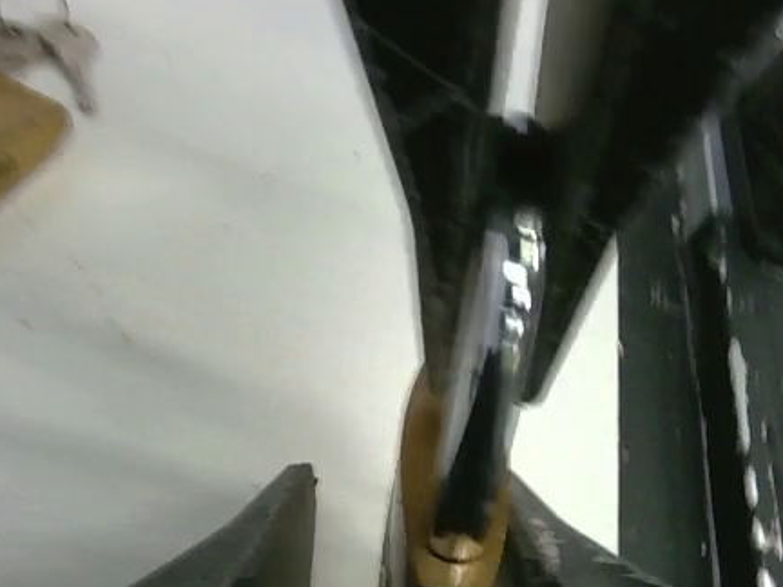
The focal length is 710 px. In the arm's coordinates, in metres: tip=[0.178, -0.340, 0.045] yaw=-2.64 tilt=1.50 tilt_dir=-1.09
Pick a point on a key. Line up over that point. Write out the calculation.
Key: pixel (4, 48)
Going straight down, the gripper lands at: (360, 543)
Gap right in the picture ≈ -0.126 m
Gap up in the picture ≈ 0.153 m
Picture right, in the arm's axes = (cos(yaw), sin(yaw)) = (cos(-2.64), sin(-2.64)) = (-0.877, -0.481)
Picture up, in the arm's axes = (-sin(yaw), cos(yaw)) = (0.481, -0.877)
Move = gap right × picture right + gap up × picture up = -0.126 × (-0.877, -0.481) + 0.153 × (0.481, -0.877) = (0.184, -0.074) m
Goal = tip + move = (0.178, -0.340) + (0.184, -0.074) = (0.362, -0.414) m
Length of the move = √(0.184² + (-0.074)²) = 0.198 m
Lined up already (within 0.02 m)? 0.198 ≥ 0.02, so no
